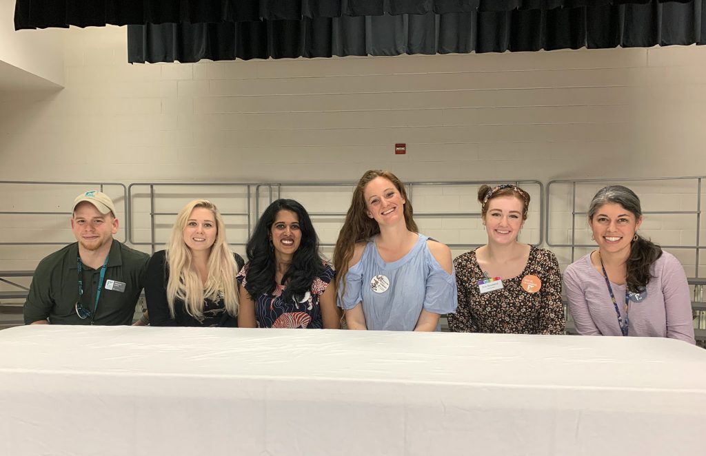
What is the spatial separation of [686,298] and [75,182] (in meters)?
5.01

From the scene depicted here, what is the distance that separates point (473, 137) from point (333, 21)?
5.52ft

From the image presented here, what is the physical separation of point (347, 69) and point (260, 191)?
1.45m

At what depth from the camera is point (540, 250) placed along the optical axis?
184cm

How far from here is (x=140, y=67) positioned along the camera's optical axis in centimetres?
466

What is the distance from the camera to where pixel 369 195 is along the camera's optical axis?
184cm

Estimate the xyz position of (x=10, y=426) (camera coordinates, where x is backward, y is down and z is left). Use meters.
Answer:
(-0.99, 0.42, 0.72)

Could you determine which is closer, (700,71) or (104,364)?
(104,364)

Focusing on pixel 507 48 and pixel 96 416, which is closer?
pixel 96 416

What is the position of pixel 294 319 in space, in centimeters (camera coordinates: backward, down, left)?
(-188, 37, 23)

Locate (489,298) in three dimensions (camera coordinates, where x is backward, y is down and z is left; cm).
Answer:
(-180, 27, -52)

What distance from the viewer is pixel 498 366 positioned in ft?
3.31

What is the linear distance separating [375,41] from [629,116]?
2449 millimetres

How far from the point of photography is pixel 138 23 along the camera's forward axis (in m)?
3.02

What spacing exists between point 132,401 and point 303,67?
4.09m

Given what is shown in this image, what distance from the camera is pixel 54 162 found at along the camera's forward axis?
4.72 metres

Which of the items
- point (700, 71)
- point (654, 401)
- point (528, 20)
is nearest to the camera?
point (654, 401)

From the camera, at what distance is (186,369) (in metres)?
0.99

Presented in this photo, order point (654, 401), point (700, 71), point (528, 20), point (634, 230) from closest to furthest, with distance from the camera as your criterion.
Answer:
1. point (654, 401)
2. point (634, 230)
3. point (528, 20)
4. point (700, 71)

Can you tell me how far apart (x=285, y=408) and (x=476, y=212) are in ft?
12.5

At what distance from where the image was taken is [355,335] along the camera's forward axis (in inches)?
51.8

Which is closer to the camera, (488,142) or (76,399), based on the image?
(76,399)

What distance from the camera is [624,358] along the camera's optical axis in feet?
3.51
